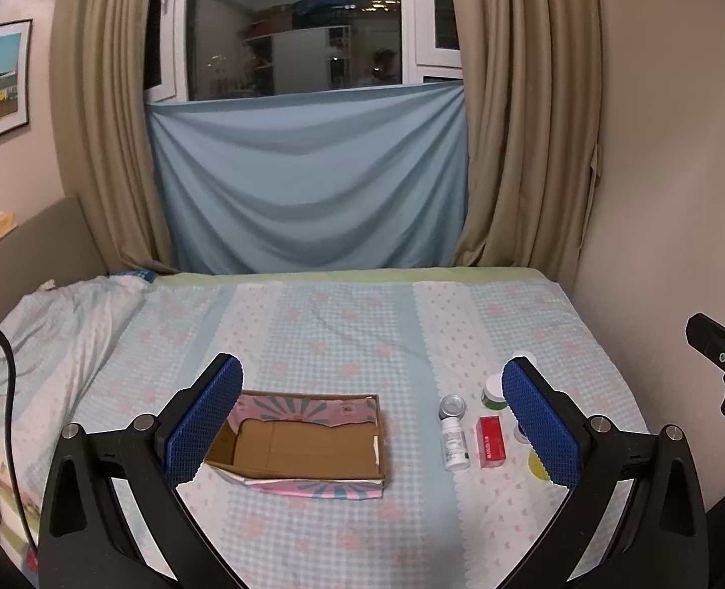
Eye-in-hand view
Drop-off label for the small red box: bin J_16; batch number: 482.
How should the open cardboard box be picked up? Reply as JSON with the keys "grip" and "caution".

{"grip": "pinch one of the upright side walls", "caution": "squeeze gently so the thin cardboard does not bend or crush"}

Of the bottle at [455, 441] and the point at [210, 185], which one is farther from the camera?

point at [210, 185]

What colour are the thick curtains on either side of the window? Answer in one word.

Beige

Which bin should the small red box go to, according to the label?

The small red box should go to bin J_16.

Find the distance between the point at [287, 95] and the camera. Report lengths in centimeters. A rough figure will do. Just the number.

88

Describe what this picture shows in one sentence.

Two gripper fingers reach over a bed with a patterned cover, on which lie an open cardboard box and a group of small containers, with a curtained window behind.

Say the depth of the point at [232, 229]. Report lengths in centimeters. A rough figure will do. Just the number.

114

